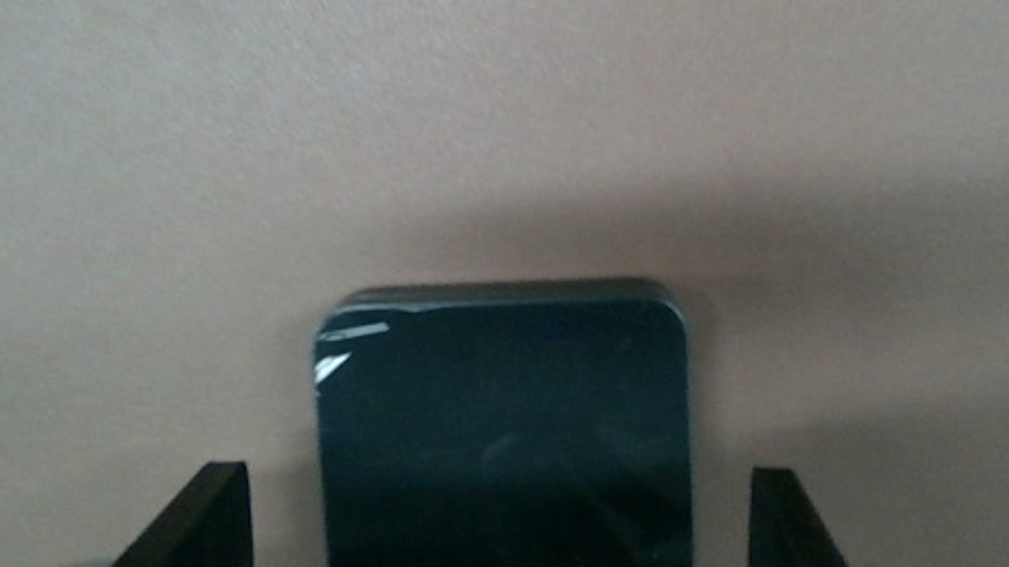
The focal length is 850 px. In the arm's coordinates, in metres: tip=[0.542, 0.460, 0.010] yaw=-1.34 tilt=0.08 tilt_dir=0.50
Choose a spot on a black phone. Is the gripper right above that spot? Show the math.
Black phone: at (506, 495)
Spot straight below the gripper: (508, 484)
Error right in the picture ~ -0.001 m
Error up in the picture ~ -0.003 m
Picture right, in the arm's axes = (cos(yaw), sin(yaw)) = (cos(-1.34), sin(-1.34)) = (0.229, -0.973)
Picture up, in the arm's axes = (-sin(yaw), cos(yaw)) = (0.973, 0.229)
Move = error right * picture right + error up * picture up = -0.001 * (0.229, -0.973) + (-0.003) * (0.973, 0.229) = (-0.003, 0.000) m
Goal = tip + move = (0.542, 0.460) + (-0.003, 0.000) = (0.539, 0.460) m
Distance to move = sqrt((-0.003)**2 + 0.000**2) = 0.003 m
Lined up (within 0.02 m)? 0.003 < 0.02, so yes
